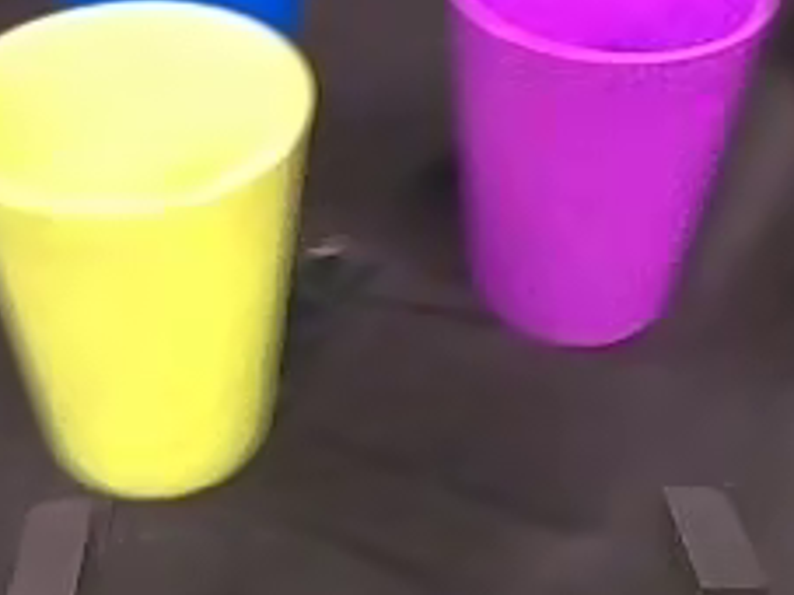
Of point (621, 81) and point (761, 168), point (621, 81) is higher.
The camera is 21.7 centimetres above the table.
